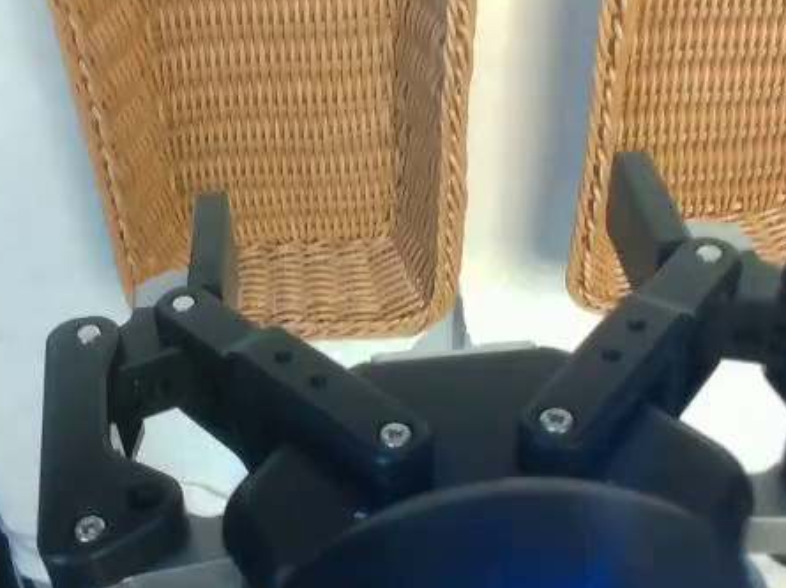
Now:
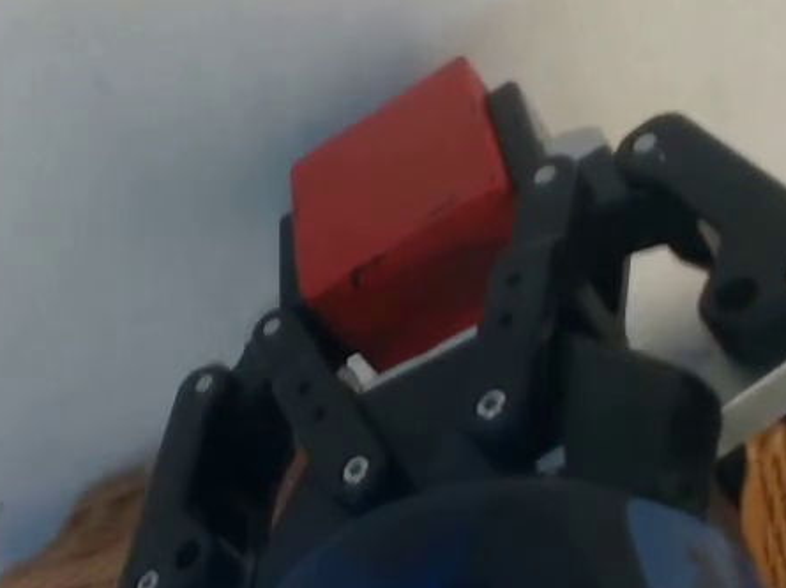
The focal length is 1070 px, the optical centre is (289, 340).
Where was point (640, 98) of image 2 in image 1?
out of view
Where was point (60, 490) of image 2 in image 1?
out of view
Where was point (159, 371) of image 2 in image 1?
out of view
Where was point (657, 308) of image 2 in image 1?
out of view
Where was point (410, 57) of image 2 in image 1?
out of view
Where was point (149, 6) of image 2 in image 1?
out of view
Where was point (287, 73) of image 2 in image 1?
out of view
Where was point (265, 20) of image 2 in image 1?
out of view
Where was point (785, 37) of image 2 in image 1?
out of view
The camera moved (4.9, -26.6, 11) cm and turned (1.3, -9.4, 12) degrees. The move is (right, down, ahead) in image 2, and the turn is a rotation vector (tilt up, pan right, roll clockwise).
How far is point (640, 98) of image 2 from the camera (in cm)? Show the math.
Same point in image 1: out of view, so can't triangulate
Estimated depth ≈ 30.1 cm
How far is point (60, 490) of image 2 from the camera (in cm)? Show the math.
Same point in image 1: out of view, so can't triangulate
Estimated depth ≈ 42.5 cm
